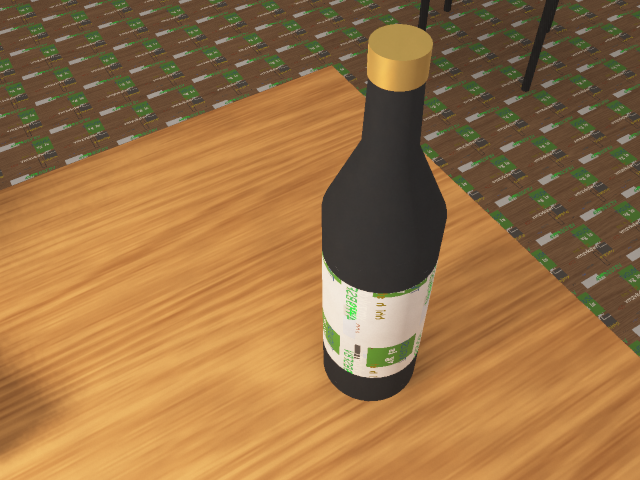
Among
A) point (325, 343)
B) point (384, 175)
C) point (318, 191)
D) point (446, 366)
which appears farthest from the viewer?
point (318, 191)

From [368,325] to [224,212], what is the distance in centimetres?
26.5

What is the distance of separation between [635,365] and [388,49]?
376mm

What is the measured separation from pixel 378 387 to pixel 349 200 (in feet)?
0.623

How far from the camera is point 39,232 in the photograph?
621 mm

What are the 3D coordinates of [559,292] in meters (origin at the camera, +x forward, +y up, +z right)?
(0.569, -0.047, 0.215)

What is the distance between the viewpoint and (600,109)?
2.079 metres

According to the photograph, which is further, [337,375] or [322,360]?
[322,360]

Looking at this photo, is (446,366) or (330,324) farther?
(446,366)

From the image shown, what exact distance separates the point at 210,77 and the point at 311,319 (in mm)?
1812

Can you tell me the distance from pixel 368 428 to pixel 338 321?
10.9 centimetres

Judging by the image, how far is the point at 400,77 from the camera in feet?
0.965

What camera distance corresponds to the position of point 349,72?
222.0 centimetres

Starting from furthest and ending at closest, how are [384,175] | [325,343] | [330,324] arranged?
[325,343], [330,324], [384,175]

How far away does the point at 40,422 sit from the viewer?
49.6 cm

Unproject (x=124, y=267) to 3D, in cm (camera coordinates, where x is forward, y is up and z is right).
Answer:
(59.2, -2.6, -18.2)

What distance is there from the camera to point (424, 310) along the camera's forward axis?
0.435 metres

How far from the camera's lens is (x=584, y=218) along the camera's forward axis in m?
1.779

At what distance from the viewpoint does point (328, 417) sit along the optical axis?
0.497 meters

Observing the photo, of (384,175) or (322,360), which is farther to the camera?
(322,360)

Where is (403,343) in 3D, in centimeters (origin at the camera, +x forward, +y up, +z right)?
(44.5, -7.2, 5.8)

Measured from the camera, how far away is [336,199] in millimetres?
367

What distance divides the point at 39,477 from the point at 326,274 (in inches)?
10.51
